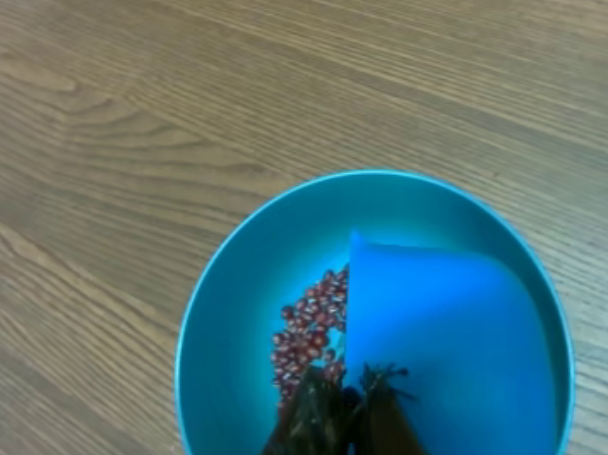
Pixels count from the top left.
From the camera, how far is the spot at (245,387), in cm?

Close to 28.7 centimeters.

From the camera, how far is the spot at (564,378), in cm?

Close to 20.7 centimeters.

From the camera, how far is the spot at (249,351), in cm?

Close to 29.3 centimeters.

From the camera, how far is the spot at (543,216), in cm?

Close to 32.2 centimeters.

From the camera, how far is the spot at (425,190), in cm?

Close to 24.8 centimeters.

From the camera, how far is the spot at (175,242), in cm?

Close to 39.2 centimeters.

